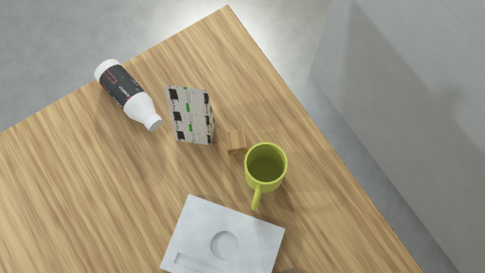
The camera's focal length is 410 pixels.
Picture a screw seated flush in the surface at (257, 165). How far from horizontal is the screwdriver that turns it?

90°

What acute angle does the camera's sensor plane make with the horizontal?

16°

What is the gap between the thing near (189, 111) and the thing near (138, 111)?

2.3 centimetres

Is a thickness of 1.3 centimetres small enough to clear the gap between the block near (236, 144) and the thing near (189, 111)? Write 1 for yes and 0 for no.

1

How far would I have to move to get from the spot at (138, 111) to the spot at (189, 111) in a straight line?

10.6 centimetres

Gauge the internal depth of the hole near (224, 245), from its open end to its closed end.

0.7 centimetres

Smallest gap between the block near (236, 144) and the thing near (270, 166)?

1.5 centimetres

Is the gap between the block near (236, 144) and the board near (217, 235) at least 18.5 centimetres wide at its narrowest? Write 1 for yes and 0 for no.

0

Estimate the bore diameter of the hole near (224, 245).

4.6 centimetres

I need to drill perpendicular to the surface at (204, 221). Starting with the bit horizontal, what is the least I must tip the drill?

90°

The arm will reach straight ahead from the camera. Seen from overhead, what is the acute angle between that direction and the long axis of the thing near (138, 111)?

39°

